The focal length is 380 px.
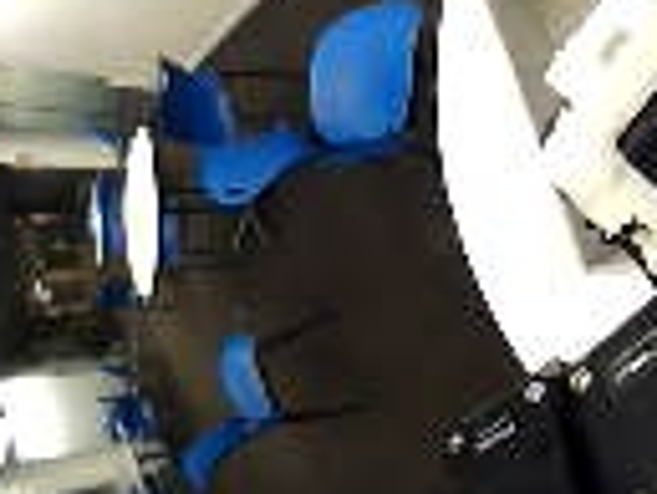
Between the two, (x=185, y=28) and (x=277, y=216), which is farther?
(x=185, y=28)

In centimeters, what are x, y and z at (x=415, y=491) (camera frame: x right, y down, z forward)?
(36.1, 122.3, 174.5)

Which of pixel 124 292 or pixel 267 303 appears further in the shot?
pixel 124 292

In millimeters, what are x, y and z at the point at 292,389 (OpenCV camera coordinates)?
(-244, 903, 2461)

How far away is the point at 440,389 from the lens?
5.136ft

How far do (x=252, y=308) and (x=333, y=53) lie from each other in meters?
2.029

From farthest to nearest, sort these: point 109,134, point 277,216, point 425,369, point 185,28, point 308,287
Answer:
1. point 109,134
2. point 185,28
3. point 277,216
4. point 308,287
5. point 425,369

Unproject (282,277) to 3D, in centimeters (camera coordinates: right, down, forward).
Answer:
(-28.3, 19.1, 242.8)

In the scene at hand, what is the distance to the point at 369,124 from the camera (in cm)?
103.0

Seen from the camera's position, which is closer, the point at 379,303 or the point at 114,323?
the point at 379,303

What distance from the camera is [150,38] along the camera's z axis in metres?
2.934

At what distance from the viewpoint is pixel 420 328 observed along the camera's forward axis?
1.620 metres

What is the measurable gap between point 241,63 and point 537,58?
295.8cm

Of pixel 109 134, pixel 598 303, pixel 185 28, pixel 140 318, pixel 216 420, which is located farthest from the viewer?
pixel 140 318

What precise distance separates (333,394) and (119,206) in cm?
211.6

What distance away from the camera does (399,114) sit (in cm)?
94.4

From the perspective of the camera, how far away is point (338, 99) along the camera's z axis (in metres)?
1.121

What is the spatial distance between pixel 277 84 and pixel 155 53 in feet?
5.626

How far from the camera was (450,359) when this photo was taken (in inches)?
59.53

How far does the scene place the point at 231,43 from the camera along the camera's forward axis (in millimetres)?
2971

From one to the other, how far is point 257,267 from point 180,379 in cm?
254.6

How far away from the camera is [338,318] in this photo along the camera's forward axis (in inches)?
80.08

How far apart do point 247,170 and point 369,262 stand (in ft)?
3.474
